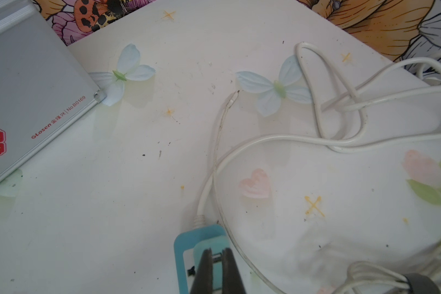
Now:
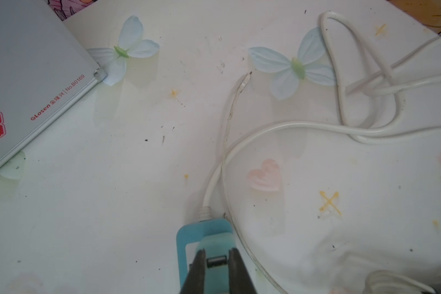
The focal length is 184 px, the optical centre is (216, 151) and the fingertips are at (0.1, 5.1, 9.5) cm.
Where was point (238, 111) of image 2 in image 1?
[228, 125]
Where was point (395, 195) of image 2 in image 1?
[369, 197]
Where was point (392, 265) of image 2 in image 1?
[369, 258]
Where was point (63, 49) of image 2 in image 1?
[68, 73]
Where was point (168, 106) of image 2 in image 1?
[164, 123]
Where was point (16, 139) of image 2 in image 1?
[15, 156]
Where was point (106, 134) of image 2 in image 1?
[104, 150]
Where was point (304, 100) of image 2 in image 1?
[286, 116]
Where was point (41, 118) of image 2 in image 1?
[41, 136]
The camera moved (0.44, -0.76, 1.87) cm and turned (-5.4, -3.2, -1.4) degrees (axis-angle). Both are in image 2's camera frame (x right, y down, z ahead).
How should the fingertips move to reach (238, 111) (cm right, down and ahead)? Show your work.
Match in image 1: (228, 125)
Lens distortion: small
With the camera's turn undone = (228, 125) rotated by (5.4, 3.2, 1.4) degrees = (240, 107)
Shift in y = 107 - 111 = -4 px, too small to triangulate
Estimated depth ≈ 22.2 cm
Right of the camera ≈ 2.7 cm
Down from the camera ≈ -4.5 cm
Offset = (right, down, depth) - fingertips = (2.7, -4.5, 22.2) - (0.1, 5.1, 9.5) = (2.6, -9.6, 12.7) cm
Between the fingers? no
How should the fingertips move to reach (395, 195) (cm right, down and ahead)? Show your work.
Match in image 1: (369, 197)
Lens distortion: small
With the camera's turn undone = (369, 197) rotated by (5.4, 3.2, 1.4) degrees = (383, 185)
Shift in x = 383 - 395 = -12 px
Pixels from centre = 383 - 216 = 167 px
Depth = (focal length · move right - pixels from centre · move ahead) / shift = (184 · 0.44 - 167 · 1.87) / (-12) = (80.96 - 312.29) / (-12) = -231.33 / (-12) = 19.3 cm
Right of the camera ≈ 18.9 cm
Down from the camera ≈ 4.2 cm
Offset = (right, down, depth) - fingertips = (18.9, 4.2, 19.3) - (0.1, 5.1, 9.5) = (18.8, -0.9, 9.8) cm
Between the fingers? no
